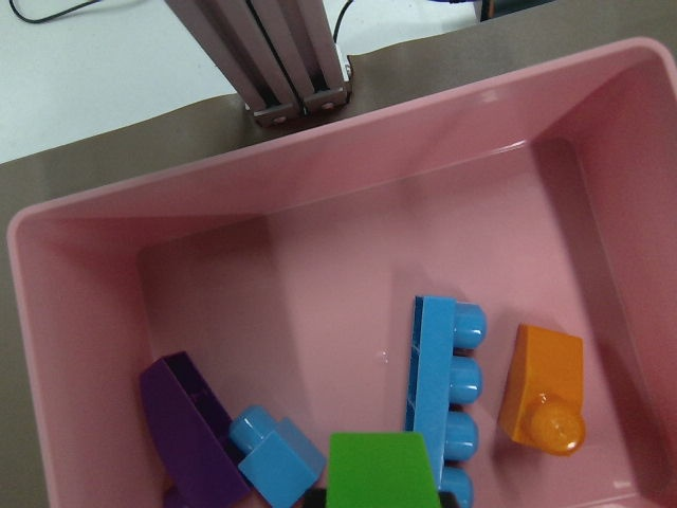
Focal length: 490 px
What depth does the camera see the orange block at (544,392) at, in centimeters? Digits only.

26.3

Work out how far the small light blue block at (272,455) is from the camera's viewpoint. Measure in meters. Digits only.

0.282

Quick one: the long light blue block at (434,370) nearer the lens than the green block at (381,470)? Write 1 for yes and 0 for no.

0

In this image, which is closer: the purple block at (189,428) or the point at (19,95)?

purple block at (189,428)

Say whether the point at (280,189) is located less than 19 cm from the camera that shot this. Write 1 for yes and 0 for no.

0

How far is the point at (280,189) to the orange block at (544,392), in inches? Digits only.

7.3

